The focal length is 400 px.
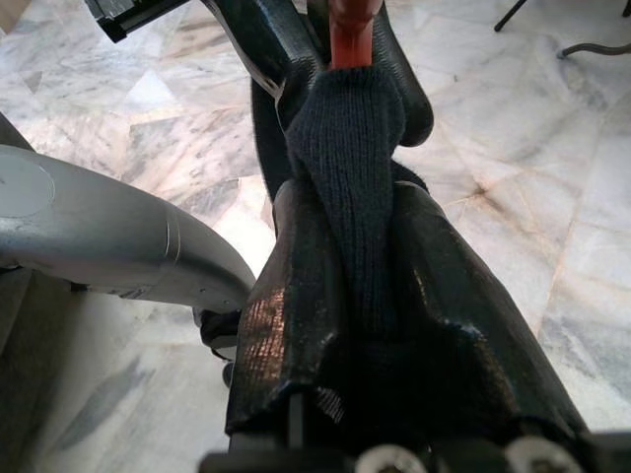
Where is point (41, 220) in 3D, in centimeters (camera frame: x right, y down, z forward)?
(-18.4, -1.0, 26.4)

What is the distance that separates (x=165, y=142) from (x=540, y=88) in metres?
1.139

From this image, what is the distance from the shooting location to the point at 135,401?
0.802 m

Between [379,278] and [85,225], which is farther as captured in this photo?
[85,225]

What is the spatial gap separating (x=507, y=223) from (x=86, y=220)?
90.3 cm

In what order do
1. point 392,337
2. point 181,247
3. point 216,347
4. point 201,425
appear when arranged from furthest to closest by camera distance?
1. point 201,425
2. point 216,347
3. point 181,247
4. point 392,337

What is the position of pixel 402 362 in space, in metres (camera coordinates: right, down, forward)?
(0.014, 0.021, 0.065)

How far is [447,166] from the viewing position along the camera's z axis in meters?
1.052

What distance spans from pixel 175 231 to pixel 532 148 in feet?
3.342

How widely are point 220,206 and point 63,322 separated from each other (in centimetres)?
45.2

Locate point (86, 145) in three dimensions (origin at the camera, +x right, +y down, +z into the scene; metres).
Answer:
(-0.717, -0.281, 1.229)

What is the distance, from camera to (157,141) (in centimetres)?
119.7

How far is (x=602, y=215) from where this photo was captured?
91.8cm

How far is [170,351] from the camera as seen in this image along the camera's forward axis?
33.11 inches

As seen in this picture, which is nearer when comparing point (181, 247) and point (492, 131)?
point (181, 247)

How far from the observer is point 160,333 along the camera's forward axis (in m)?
0.863

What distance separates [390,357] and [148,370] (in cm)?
88.5

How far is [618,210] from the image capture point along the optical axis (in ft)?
3.020

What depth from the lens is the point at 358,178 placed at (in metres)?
0.071

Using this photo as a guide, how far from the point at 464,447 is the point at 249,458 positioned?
35mm

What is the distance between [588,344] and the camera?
30.41 inches

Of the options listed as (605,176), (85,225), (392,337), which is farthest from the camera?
(605,176)

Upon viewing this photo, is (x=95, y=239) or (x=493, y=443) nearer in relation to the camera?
(x=493, y=443)
